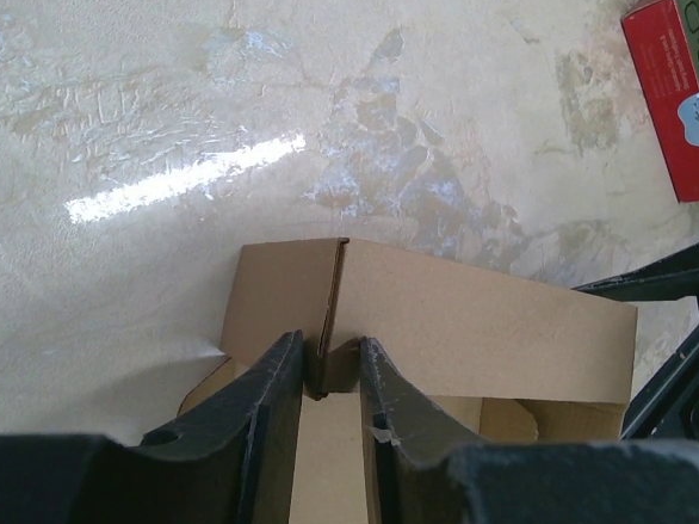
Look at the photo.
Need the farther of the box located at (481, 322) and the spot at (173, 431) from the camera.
The box located at (481, 322) is farther.
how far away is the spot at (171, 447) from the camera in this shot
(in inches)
Estimated at 2.5 inches.
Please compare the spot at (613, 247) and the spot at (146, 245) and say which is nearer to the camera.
The spot at (146, 245) is nearer the lens.
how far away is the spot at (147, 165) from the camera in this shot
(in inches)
It's about 7.8 inches away.
